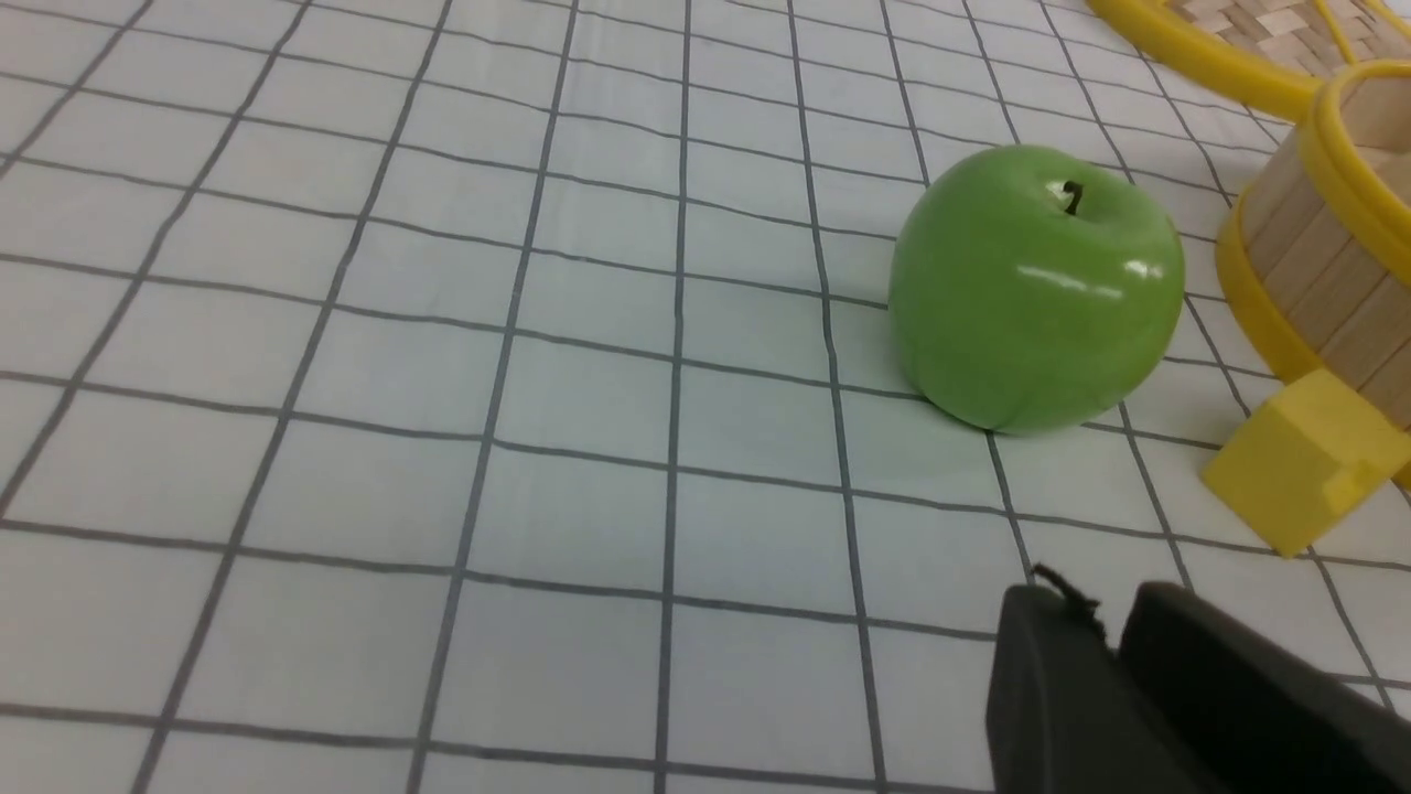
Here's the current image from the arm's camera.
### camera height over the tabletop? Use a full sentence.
The lens's height over the tabletop is 19.9 cm.

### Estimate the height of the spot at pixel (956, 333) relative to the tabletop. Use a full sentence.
Relative to the tabletop, the height of the spot at pixel (956, 333) is 3.6 cm.

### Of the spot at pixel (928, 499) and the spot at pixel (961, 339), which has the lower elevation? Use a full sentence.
Of the spot at pixel (928, 499) and the spot at pixel (961, 339), the spot at pixel (928, 499) is lower.

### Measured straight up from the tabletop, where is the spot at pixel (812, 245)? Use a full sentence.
Relative to the tabletop, the height of the spot at pixel (812, 245) is 0.0 cm.

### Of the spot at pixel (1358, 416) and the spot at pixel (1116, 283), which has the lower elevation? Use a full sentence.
The one that's lower is the spot at pixel (1358, 416).

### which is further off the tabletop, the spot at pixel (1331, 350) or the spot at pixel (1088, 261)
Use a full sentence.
Of the spot at pixel (1331, 350) and the spot at pixel (1088, 261), the spot at pixel (1088, 261) is higher.

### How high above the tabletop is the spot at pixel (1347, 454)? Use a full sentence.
Measured up from the tabletop, the spot at pixel (1347, 454) is at 3.4 cm.

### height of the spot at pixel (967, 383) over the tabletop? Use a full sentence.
Measured up from the tabletop, the spot at pixel (967, 383) is at 2.2 cm.

